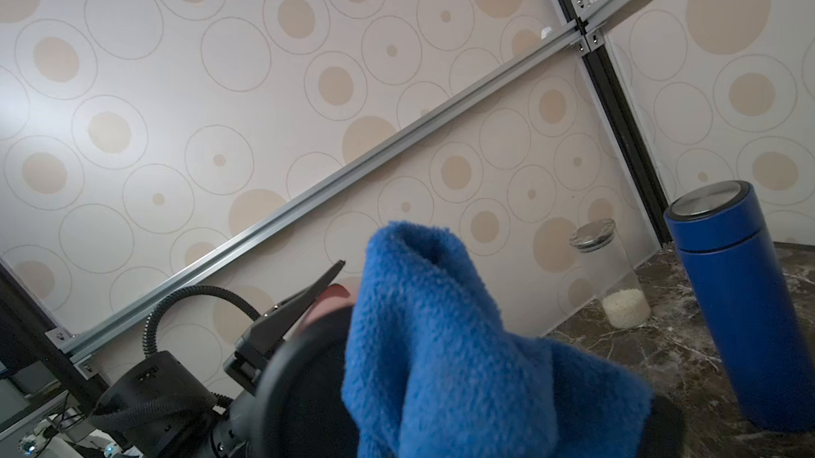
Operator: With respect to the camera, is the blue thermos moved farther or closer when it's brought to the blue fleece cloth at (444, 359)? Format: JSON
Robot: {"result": "closer"}
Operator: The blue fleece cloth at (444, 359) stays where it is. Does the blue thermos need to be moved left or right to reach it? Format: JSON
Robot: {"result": "left"}
